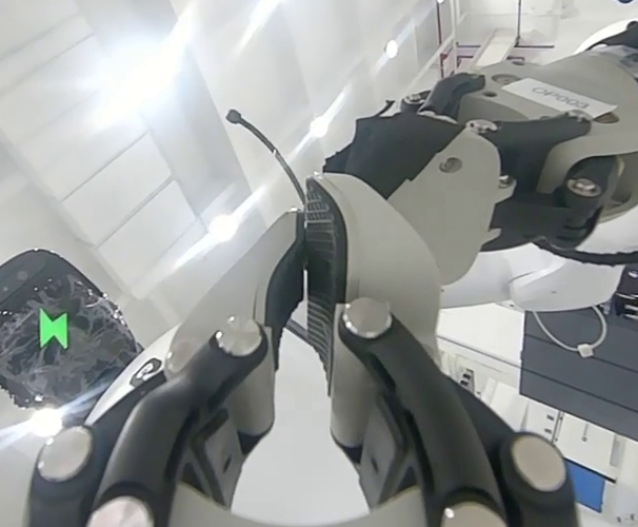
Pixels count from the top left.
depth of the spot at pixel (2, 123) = 3.88m
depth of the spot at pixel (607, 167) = 0.17m
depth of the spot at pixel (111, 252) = 5.07m
